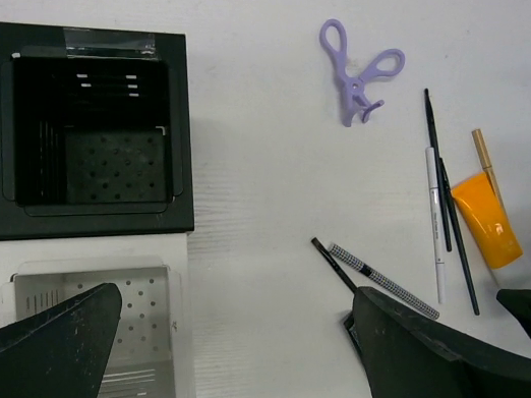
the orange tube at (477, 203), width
3.7 centimetres
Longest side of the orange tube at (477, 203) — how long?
9.1 centimetres
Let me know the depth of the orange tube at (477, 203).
38.5 centimetres
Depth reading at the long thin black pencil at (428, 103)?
38.5 centimetres
